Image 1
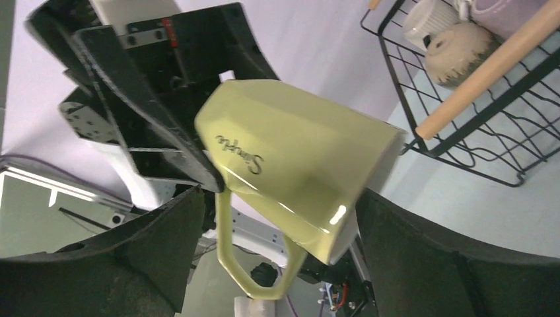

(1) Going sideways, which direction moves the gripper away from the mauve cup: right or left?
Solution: Left.
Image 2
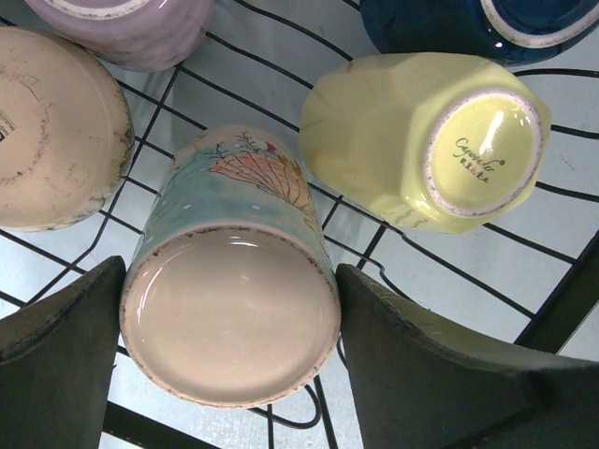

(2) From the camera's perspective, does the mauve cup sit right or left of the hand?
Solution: Left.
